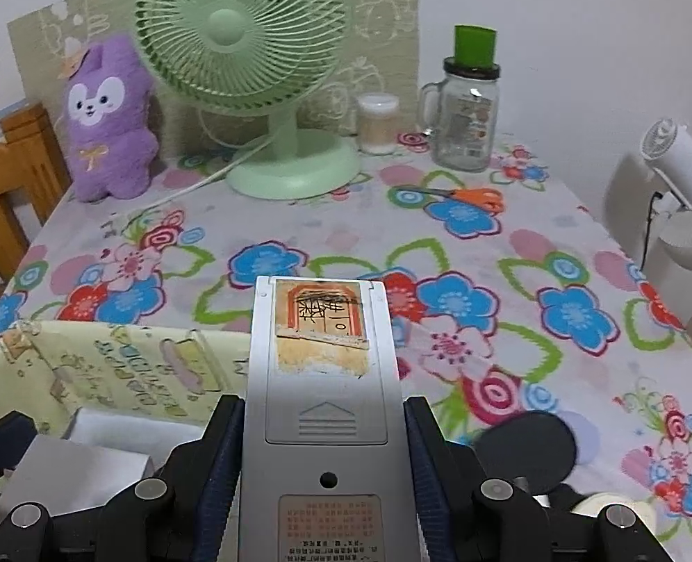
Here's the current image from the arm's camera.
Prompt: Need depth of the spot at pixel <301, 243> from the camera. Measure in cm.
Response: 42.0

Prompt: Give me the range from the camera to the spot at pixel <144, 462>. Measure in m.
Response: 0.111

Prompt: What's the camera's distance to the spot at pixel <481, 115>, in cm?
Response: 48.2

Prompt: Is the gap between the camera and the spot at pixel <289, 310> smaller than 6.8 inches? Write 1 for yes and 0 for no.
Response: 1

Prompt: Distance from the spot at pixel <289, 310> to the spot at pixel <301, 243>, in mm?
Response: 294

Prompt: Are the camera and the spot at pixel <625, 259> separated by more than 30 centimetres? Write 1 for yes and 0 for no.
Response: 1

